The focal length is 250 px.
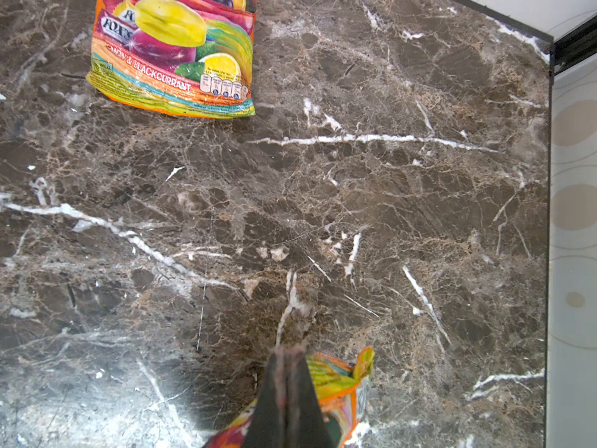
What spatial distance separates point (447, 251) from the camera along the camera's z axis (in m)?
0.264

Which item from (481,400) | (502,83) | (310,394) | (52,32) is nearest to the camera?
(310,394)

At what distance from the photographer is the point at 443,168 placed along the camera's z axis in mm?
274

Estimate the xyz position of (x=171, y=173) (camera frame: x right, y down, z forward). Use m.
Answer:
(-0.107, -0.040, 0.206)

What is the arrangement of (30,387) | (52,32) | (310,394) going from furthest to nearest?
1. (52,32)
2. (30,387)
3. (310,394)

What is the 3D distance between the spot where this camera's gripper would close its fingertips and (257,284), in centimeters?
12.3

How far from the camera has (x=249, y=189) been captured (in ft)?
0.725

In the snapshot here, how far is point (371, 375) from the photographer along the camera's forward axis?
23.0 cm

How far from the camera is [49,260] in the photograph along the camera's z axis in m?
0.179

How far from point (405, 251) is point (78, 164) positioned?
0.294 m

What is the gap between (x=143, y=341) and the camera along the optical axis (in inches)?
7.43

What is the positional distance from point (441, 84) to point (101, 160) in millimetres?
344

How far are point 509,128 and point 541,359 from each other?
0.240 meters

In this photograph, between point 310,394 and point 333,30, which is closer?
point 310,394

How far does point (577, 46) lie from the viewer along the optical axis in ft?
1.148

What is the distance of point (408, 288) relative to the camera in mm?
249

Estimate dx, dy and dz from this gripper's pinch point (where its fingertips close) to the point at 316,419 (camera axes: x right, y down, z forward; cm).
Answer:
(1.0, -0.3, -3.1)

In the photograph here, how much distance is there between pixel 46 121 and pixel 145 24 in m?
0.106

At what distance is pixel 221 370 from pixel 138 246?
114 mm

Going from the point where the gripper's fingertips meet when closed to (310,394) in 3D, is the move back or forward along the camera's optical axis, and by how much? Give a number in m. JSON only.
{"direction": "back", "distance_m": 0.023}

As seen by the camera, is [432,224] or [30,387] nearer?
[30,387]

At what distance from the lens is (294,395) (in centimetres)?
7.2

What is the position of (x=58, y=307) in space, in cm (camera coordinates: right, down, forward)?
(-17.8, 5.7, 17.7)

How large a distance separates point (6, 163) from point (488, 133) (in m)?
0.453

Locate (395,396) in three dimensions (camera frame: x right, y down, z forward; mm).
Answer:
(88, 147, 233)

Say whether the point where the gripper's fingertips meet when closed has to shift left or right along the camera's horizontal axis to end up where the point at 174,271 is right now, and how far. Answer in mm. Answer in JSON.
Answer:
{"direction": "left", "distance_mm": 96}

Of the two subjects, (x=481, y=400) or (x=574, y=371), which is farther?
(x=574, y=371)
